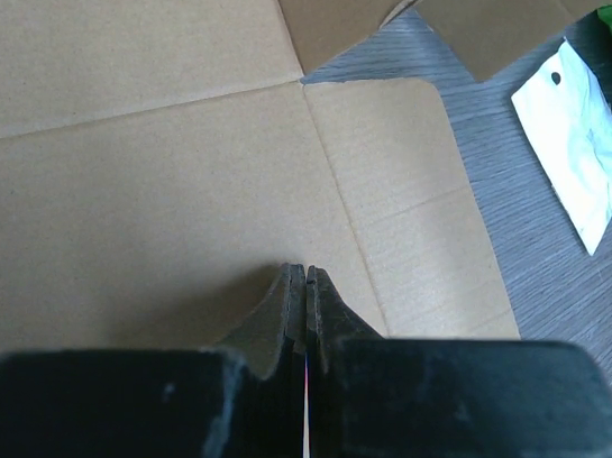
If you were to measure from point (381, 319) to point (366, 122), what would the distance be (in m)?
0.079

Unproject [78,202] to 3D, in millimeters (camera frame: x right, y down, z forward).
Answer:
(-64, -7, 124)

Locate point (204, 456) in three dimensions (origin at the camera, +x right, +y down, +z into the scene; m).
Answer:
(-0.007, 0.015, 0.030)

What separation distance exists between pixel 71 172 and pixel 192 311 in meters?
0.053

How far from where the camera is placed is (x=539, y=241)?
233 mm

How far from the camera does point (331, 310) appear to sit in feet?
0.339

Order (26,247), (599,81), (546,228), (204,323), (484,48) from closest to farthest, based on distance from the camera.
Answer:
(26,247), (204,323), (484,48), (546,228), (599,81)

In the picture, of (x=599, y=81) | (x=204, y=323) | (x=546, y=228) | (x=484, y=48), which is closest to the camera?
(x=204, y=323)

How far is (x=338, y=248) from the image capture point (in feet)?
0.541

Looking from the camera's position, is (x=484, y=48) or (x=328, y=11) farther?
(x=484, y=48)

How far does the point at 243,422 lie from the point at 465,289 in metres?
0.172

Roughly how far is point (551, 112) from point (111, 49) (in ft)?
0.754

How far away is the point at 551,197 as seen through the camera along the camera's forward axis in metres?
0.243

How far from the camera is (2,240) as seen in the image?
0.114 m

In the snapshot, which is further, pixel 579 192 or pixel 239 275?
pixel 579 192

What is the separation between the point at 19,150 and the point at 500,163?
206 mm

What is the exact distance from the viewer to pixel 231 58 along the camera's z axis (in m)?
0.153

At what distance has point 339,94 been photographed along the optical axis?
17.4cm

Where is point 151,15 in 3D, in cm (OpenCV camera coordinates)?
(-5.0, -6.8, 14.0)

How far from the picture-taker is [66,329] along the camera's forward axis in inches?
4.69

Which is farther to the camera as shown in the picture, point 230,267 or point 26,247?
point 230,267

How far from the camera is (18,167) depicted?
0.118m
